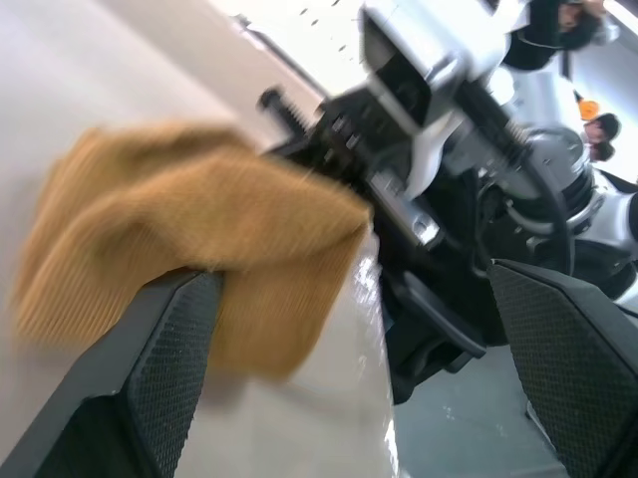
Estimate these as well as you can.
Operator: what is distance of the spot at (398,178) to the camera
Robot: Around 0.174 meters.
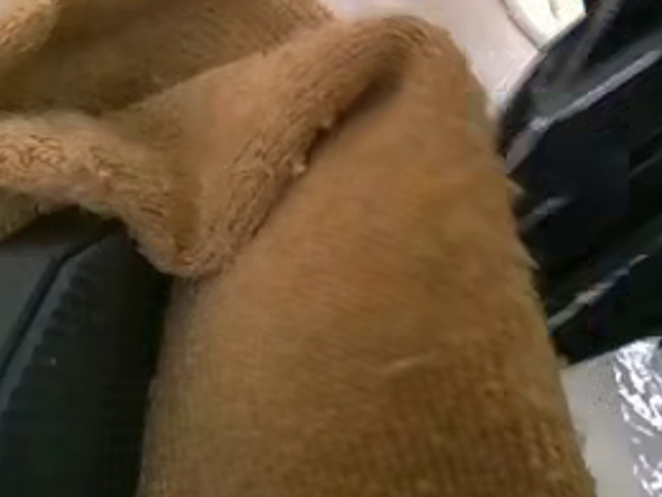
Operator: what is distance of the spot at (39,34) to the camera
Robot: Around 0.098 meters.
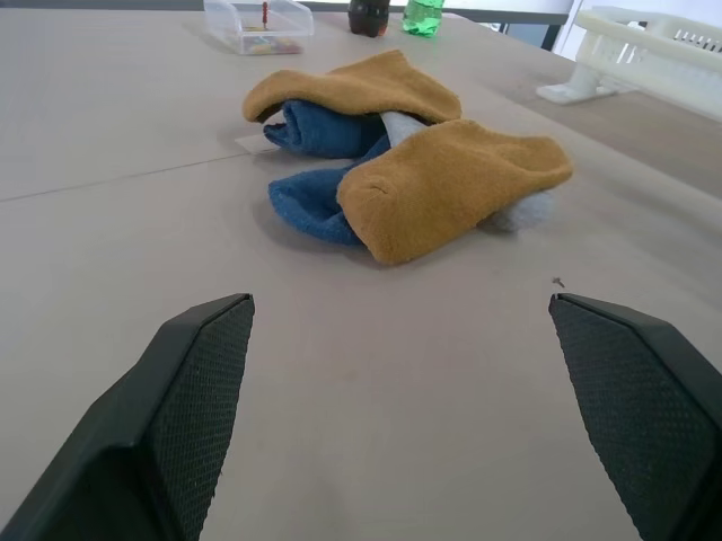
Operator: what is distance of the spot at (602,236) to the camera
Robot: Around 0.310 meters.
